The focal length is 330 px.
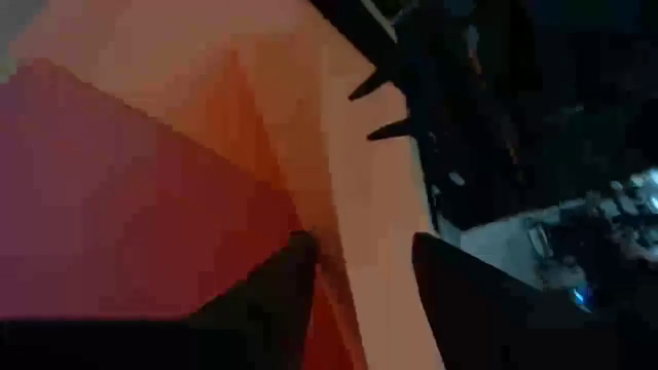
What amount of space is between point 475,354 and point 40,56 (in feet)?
0.604

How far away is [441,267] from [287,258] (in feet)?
0.126

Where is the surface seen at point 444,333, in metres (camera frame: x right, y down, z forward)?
(0.028, 0.036, 0.083)

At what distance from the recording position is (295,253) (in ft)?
0.279

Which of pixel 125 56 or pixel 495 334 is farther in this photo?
pixel 125 56

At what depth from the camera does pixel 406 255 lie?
0.298m

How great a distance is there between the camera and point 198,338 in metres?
0.034

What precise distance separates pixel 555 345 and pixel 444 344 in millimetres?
38

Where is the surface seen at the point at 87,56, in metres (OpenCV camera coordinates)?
(-0.110, -0.060, 0.148)

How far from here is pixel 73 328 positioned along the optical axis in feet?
0.110

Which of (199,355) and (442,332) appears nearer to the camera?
(199,355)

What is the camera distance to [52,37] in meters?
0.140

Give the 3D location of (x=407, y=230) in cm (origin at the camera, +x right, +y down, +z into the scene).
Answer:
(7.3, 4.1, 32.0)

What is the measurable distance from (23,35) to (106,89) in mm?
32

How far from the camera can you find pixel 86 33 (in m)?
0.151

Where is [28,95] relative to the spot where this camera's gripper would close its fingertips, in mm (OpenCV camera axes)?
(-125, -54, 15)

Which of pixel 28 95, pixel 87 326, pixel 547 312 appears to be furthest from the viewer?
pixel 28 95

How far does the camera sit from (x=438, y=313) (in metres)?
0.086

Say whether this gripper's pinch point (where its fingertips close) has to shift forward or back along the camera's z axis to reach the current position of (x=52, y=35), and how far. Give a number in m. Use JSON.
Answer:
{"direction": "forward", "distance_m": 0.031}

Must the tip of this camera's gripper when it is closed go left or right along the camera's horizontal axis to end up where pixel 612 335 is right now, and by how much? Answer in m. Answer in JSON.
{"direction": "right", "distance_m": 0.023}

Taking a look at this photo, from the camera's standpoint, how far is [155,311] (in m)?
0.129

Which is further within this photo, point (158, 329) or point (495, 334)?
point (495, 334)

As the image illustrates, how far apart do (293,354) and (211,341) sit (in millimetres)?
44

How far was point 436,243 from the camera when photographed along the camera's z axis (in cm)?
9.4

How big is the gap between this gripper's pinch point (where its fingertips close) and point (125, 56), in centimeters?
14.9

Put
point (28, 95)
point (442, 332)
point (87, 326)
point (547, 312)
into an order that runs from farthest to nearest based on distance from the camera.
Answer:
point (28, 95), point (442, 332), point (547, 312), point (87, 326)
